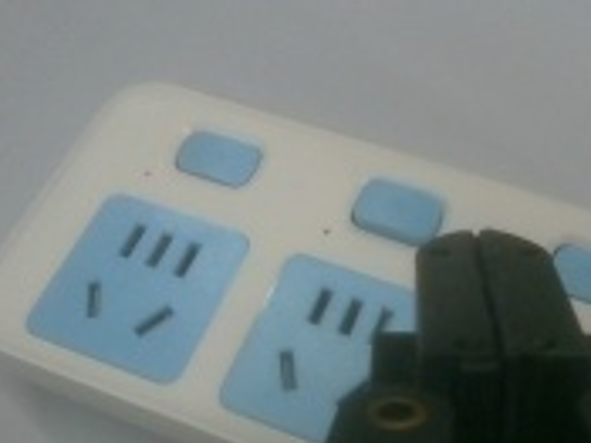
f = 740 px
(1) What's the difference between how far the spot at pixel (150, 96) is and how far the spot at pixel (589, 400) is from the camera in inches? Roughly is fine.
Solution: 4
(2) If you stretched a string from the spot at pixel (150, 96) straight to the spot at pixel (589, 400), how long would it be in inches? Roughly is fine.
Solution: 5
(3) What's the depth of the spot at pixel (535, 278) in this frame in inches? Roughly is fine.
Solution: 4
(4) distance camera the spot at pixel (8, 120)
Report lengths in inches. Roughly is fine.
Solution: 9
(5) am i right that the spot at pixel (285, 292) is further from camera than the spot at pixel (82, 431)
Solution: No.
